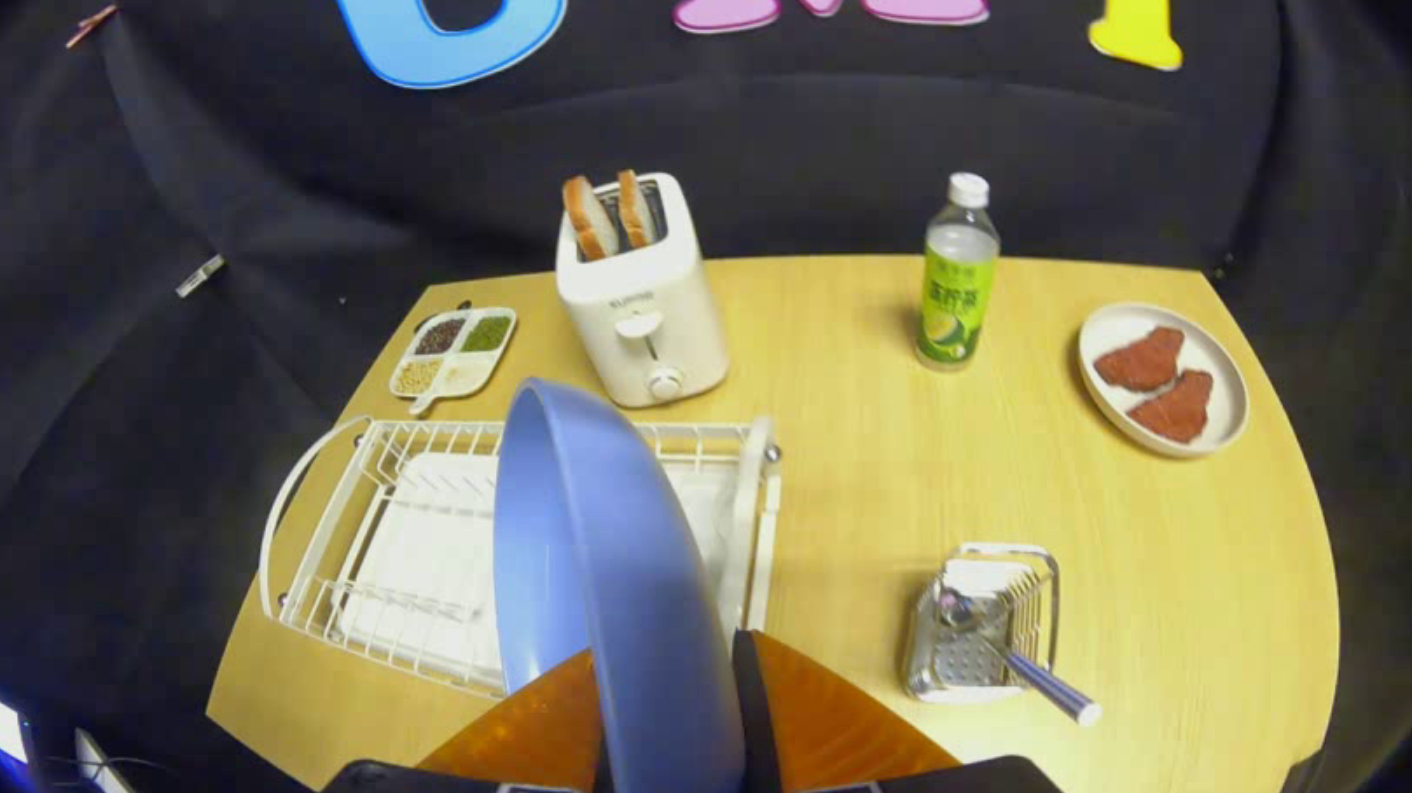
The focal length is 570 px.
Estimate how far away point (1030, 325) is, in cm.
51.8
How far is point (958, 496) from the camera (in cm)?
41.9
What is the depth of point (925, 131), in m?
0.557
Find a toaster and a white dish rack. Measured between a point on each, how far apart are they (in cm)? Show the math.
Toaster: at (640, 301), depth ~ 43.8 cm
White dish rack: at (392, 586), depth ~ 44.6 cm
Difference in the image plane ~ 36.4 cm
Depth difference = 44.6 - 43.8 = 0.8 cm
Straight-line distance = sqrt(difference in the image plane**2 + depth difference**2) = sqrt(36.4**2 + 0.8**2) = 36.4 cm
